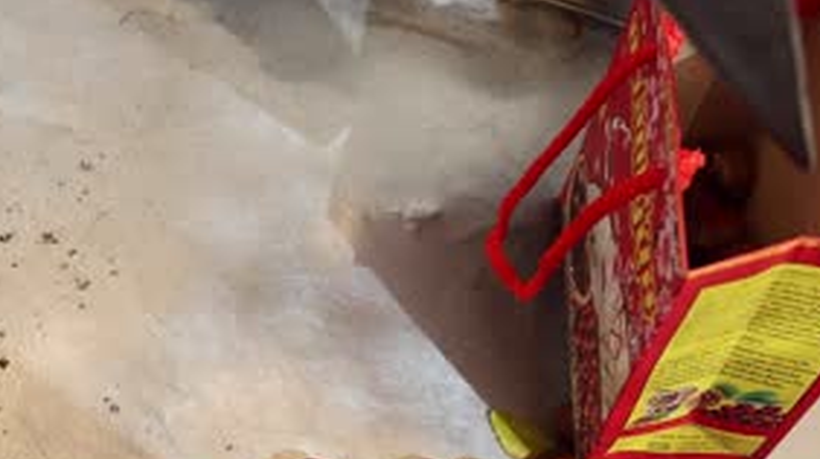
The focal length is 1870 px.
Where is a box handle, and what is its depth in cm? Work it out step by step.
Location: (588, 210)
Opposite edges: (510, 289), (655, 45)
Apparent size = √((655 − 510)² + (289 − 45)²) = 284 px
Actual size ≈ 10.3 cm
Distance from the camera = focal length × actual size ÷ apparent size = 1870 × 10.3 ÷ 284 = 67.8 cm
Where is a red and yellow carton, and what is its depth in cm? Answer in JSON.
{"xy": [757, 291], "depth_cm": 64.9}
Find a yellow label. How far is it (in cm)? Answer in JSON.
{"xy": [757, 344], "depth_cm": 68.1}
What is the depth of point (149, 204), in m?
0.761
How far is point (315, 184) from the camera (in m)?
0.790
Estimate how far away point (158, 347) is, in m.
0.741
